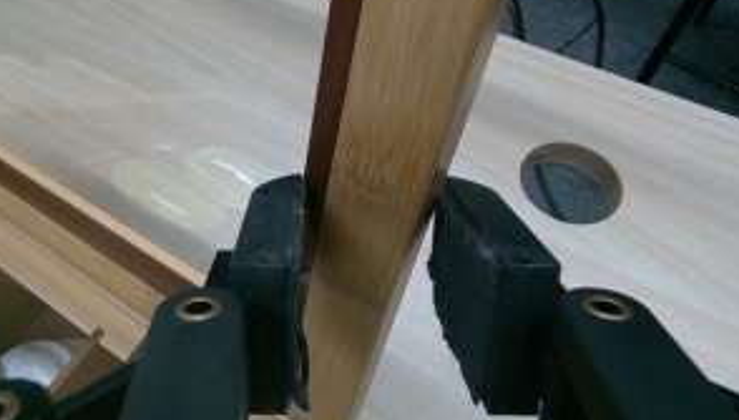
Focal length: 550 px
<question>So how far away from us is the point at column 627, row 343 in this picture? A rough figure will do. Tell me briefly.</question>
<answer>I'd estimate 0.06 metres.</answer>
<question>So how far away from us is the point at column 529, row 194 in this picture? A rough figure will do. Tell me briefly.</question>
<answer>I'd estimate 0.29 metres.</answer>
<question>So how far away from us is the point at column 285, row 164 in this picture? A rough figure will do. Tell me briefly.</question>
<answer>I'd estimate 0.29 metres.</answer>
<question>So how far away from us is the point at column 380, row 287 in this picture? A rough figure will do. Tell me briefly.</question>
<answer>I'd estimate 0.09 metres.</answer>
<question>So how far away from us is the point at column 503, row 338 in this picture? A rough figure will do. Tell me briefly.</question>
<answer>I'd estimate 0.08 metres.</answer>
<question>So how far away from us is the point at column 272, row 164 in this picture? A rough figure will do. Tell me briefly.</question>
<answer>I'd estimate 0.29 metres.</answer>
